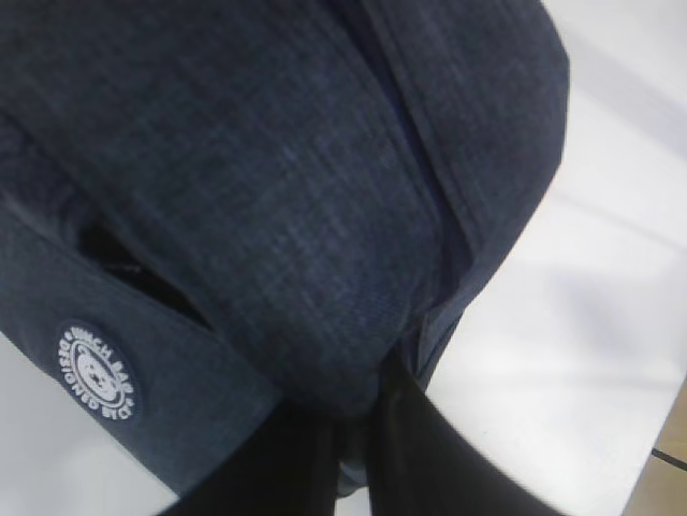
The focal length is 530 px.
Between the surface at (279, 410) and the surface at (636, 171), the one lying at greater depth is the surface at (636, 171).
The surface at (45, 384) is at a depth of 22 centimetres.
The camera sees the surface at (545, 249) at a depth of 33 centimetres.
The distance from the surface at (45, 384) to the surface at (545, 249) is 27 centimetres.
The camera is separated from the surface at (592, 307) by 32 centimetres.
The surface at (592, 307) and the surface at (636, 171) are 13 centimetres apart.
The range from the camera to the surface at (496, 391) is 27 centimetres.
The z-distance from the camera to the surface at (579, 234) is 34 centimetres.
